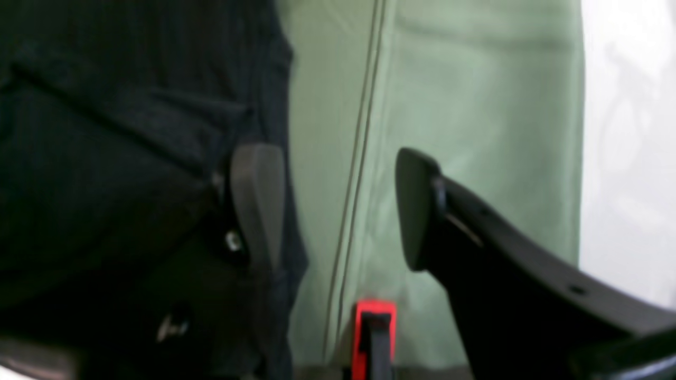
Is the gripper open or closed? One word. Open
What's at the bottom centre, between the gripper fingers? A red and black object
Please tell me whether pixel column 351, row 221 or the spot located at column 374, row 338 is farther from the camera. Answer in a sentence. Pixel column 351, row 221 is further away.
How far away does pixel column 253, row 40 sit from the point where this was shot, in centimeters? Tell me briefly. Looks like 22 cm.
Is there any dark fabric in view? Yes, there is.
The green cover located at column 475, row 106 — depth, in centimeters? Answer in a sentence. It's roughly 22 cm from the lens.
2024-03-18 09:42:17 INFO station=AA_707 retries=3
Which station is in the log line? The station is AA_707.
